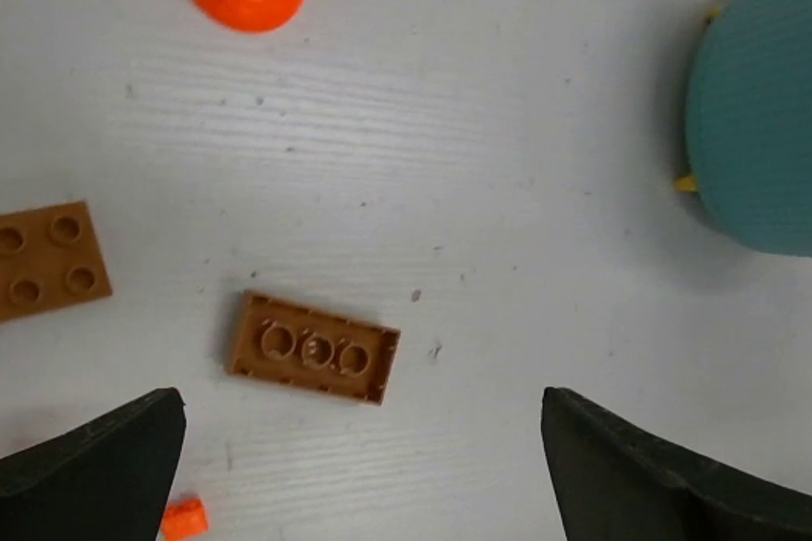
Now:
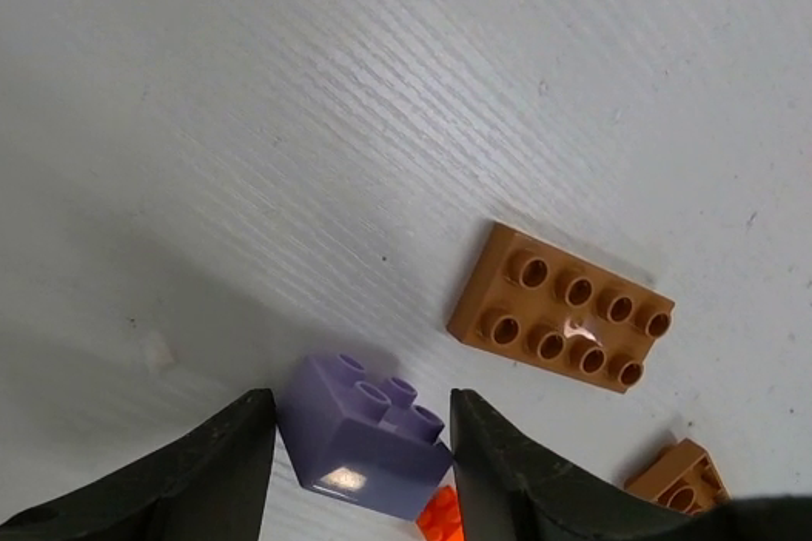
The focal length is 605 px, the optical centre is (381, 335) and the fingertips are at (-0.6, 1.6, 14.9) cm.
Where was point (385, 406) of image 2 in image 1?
out of view
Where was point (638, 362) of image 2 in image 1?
[83, 265]
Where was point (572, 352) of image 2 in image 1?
[2, 295]
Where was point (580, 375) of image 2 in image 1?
[27, 309]
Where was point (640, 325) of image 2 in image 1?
[50, 237]
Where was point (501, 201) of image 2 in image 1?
out of view
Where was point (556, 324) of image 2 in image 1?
out of view
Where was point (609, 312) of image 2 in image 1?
[1, 247]
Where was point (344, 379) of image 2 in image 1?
out of view
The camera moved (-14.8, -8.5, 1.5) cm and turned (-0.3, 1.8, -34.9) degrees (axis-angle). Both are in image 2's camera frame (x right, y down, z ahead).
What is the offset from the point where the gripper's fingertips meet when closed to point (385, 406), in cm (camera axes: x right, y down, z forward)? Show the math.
Same point in image 1: out of view, so can't triangulate
Estimated depth ≈ 13.2 cm
Right of the camera = (x - centre x) · depth / focal length = (385 - 381) · 13.2 / 605 = 0.1 cm
Down from the camera = (y - centre y) · depth / focal length = (406 - 335) · 13.2 / 605 = 1.5 cm
Offset = (right, down, depth) - fingertips = (0.1, 1.5, 13.2) - (-0.6, 1.6, 14.9) = (0.7, -0.1, -1.7) cm
Between the fingers? maybe
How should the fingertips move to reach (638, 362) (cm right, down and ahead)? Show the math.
Same point in image 1: (83, 265)
Lens distortion: small
Without the rotation = (83, 265) rotated by (0.3, -1.8, 34.9) degrees = (156, 95)
Shift in x = 156 - 638 = -482 px
Pixels from centre = 156 - 381 = -225 px
Depth = (focal length · move right - pixels from centre · move ahead) / shift = (605 · (-14.8) - (-225) · 1.5) / (-482) = (-8954 - (-337.5)) / (-482) = -8616.5 / (-482) = 17.9 cm
Right of the camera = (x - centre x) · depth / focal length = (638 - 381) · 17.9 / 605 = 7.6 cm
Down from the camera = (y - centre y) · depth / focal length = (362 - 335) · 17.9 / 605 = 0.8 cm
Offset = (right, down, depth) - fingertips = (7.6, 0.8, 17.9) - (-0.6, 1.6, 14.9) = (8.2, -0.8, 3.0) cm
Between the fingers? no
